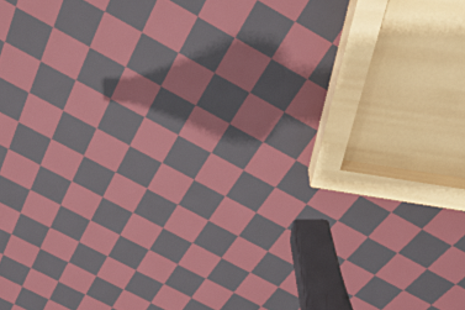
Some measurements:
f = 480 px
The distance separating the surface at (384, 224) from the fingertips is 9 cm.
